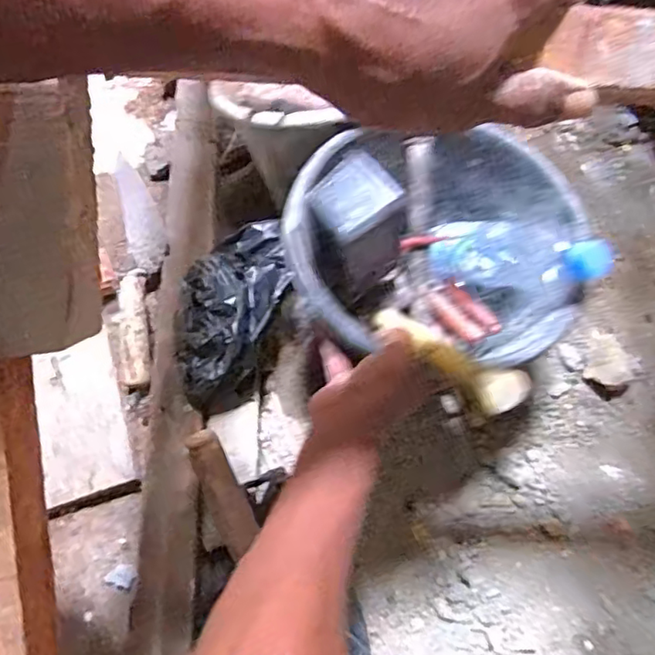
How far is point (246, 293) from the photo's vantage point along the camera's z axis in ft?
2.019

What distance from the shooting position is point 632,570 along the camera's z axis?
62.7 cm

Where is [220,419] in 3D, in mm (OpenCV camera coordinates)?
(-114, 98, 636)

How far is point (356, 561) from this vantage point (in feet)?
2.026

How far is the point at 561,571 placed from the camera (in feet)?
2.050

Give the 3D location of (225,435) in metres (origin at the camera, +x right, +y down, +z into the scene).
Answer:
(-0.107, 0.114, 0.629)

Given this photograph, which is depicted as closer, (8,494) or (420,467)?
(8,494)

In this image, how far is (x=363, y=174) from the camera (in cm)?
53.3

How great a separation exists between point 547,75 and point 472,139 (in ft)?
1.251

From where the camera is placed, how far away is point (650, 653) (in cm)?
59.8

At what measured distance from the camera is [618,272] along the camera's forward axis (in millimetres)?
755

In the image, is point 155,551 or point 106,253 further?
point 106,253

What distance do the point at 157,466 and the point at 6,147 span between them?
41.4 centimetres

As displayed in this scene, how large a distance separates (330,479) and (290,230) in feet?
0.769

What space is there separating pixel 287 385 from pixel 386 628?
0.275 meters

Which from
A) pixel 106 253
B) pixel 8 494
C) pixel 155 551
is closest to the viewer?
pixel 8 494

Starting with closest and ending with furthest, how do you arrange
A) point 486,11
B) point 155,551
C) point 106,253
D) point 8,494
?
1. point 486,11
2. point 8,494
3. point 155,551
4. point 106,253

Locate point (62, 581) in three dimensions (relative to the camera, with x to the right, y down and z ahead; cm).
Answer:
(-27.1, 25.9, 60.9)

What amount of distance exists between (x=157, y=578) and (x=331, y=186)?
16.00 inches

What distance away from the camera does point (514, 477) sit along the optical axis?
0.655 metres

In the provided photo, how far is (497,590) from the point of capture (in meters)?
0.611

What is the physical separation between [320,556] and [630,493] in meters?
0.456

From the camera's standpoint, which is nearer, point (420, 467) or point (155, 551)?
point (155, 551)
